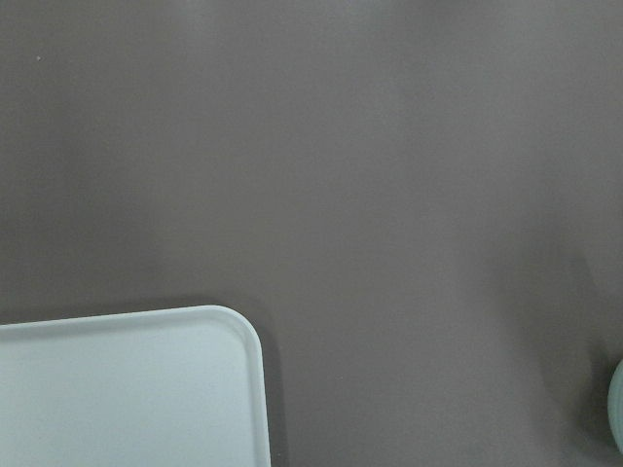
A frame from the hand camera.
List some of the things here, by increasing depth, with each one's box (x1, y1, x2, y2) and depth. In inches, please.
white plastic tray: [0, 305, 270, 467]; 11.8 in
light green round object: [607, 361, 623, 453]; 13.6 in

